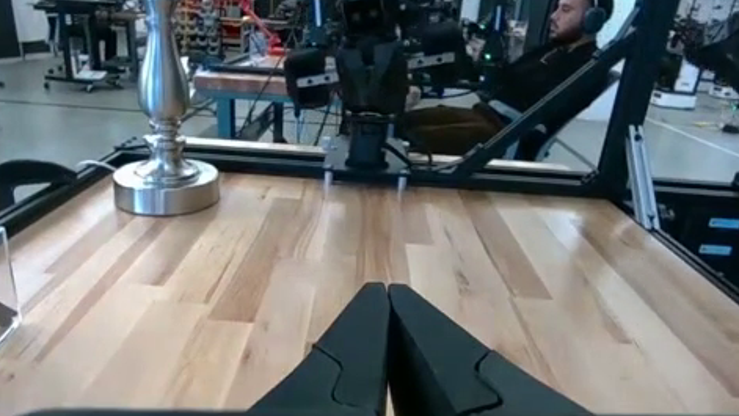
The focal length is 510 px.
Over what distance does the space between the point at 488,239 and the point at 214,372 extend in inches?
14.28

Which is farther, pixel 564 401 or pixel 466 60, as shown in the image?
pixel 466 60

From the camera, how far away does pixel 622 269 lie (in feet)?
1.80

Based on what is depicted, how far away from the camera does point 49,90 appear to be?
4991mm

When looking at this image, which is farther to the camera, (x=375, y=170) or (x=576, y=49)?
(x=576, y=49)

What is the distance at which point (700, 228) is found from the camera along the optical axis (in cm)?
77.1

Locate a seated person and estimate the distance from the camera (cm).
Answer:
(556,46), 206.9 cm

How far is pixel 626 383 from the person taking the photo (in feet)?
1.21

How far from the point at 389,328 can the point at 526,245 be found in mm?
533

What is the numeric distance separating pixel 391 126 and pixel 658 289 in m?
0.40

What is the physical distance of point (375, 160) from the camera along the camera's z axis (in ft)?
2.47

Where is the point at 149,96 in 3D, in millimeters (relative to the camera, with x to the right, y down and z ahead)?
(-252, -128, 574)

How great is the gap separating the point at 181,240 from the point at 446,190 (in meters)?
0.39

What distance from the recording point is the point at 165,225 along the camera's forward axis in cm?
56.0

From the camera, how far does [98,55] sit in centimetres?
509.9

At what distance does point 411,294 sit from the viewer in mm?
101

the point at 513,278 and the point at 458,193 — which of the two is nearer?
the point at 513,278

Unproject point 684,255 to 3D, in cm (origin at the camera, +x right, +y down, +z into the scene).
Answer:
(36.0, 5.4, 59.1)
